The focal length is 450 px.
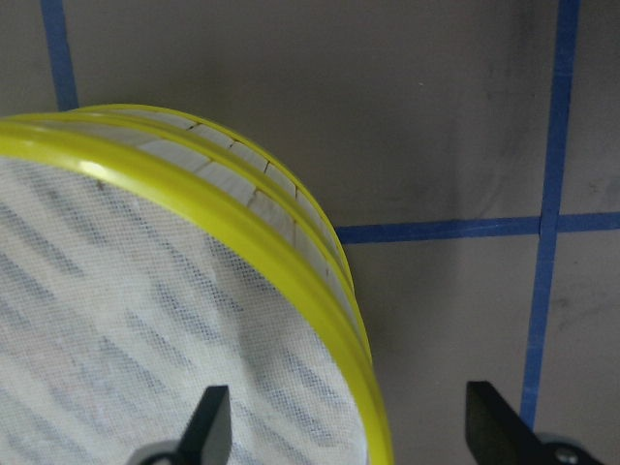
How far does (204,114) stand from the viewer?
21.8cm

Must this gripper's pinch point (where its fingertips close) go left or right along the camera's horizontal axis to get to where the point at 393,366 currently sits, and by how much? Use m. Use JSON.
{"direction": "right", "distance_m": 0.035}

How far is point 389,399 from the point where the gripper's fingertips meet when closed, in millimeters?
120

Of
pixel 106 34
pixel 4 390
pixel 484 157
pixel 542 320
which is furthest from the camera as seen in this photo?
pixel 542 320

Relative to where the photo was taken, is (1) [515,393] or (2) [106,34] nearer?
(2) [106,34]

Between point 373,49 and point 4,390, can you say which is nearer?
point 4,390

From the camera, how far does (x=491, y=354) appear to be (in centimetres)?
26.2

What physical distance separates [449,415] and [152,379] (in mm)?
187

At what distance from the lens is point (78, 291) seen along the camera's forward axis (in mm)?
151

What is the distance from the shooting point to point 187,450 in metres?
0.110

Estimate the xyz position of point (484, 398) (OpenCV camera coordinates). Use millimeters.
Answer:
(51, 51, 134)

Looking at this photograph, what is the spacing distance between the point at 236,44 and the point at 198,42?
18 millimetres

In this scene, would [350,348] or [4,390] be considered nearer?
[350,348]

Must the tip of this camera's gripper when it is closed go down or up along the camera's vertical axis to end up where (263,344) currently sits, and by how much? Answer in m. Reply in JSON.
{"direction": "up", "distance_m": 0.019}

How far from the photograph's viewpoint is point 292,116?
0.722ft

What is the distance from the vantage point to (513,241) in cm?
24.2

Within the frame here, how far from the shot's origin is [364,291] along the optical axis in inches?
9.74

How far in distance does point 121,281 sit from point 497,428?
125 mm

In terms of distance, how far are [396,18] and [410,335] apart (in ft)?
0.548

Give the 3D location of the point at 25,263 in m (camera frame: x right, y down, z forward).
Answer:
(-0.094, 0.011, 0.145)

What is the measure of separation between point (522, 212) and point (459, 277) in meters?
0.048

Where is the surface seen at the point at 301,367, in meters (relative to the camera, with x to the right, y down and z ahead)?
(-0.005, 0.050, 0.161)

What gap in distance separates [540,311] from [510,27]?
153 millimetres

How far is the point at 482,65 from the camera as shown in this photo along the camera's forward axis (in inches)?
8.53

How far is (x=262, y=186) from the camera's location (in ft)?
0.464

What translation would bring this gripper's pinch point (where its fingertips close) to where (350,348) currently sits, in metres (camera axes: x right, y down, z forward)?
(-0.001, -0.025, -0.028)

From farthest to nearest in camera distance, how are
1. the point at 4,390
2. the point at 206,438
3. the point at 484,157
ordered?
the point at 484,157 → the point at 4,390 → the point at 206,438
